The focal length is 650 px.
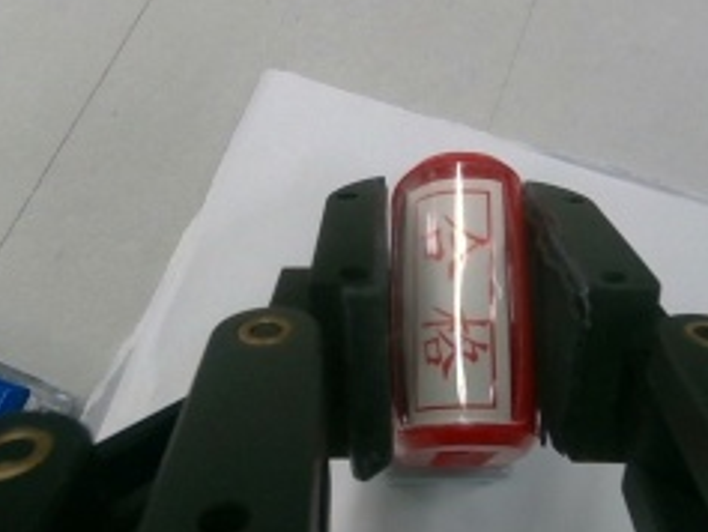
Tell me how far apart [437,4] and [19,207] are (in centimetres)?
11.2

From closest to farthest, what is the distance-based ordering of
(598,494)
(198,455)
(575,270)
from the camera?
1. (198,455)
2. (575,270)
3. (598,494)

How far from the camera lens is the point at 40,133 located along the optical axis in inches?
6.24

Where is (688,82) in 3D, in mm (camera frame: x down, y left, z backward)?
(-47, -86, -161)

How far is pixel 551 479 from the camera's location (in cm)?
12.5

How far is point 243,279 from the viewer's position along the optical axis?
0.142 metres

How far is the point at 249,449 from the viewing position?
2.41 inches

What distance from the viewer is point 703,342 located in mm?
74

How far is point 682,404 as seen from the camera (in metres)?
0.067

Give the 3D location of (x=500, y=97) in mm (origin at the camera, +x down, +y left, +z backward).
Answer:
(-42, -36, -160)

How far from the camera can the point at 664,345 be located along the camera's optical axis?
73mm

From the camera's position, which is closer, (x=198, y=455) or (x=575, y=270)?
(x=198, y=455)

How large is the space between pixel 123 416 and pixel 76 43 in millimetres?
94

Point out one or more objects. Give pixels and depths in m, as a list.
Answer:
- red stamp [461, 312]: 0.098 m

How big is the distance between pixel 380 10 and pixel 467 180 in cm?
8.3

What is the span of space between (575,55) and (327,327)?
0.382 feet

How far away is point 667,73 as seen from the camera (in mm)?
162

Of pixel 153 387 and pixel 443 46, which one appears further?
pixel 443 46
